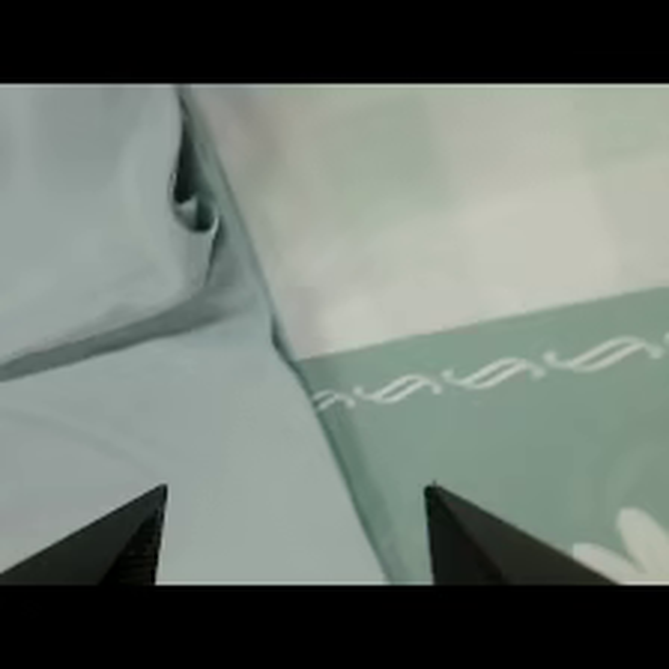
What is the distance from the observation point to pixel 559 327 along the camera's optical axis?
24.5cm

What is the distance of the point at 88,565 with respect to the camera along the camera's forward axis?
0.458ft

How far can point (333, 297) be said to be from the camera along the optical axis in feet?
0.908

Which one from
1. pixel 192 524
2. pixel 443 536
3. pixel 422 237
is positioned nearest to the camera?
pixel 443 536

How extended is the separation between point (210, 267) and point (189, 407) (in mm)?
74

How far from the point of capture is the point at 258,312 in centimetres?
29.4

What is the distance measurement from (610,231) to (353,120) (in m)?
0.096

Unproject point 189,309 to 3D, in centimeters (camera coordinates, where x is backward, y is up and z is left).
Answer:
(-30.8, 2.8, 4.5)

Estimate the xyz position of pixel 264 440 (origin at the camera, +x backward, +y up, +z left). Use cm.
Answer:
(-32.1, -3.2, 1.2)

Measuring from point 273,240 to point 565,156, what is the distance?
0.111 m

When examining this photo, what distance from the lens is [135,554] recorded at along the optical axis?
0.166m

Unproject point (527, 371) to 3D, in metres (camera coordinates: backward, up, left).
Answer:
(-0.256, 0.000, -0.088)

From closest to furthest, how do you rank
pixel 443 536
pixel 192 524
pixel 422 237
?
pixel 443 536 → pixel 422 237 → pixel 192 524

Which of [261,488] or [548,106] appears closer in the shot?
[548,106]

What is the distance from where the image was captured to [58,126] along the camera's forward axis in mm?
289

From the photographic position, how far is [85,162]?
295 mm

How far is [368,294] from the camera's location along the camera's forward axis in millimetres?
270

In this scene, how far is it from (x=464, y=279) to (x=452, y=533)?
4.39 inches

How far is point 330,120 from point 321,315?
7.6cm

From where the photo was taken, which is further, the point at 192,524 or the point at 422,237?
the point at 192,524

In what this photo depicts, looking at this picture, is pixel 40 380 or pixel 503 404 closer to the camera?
pixel 503 404

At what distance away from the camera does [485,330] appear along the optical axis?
0.256 metres

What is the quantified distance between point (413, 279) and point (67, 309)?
6.88 inches
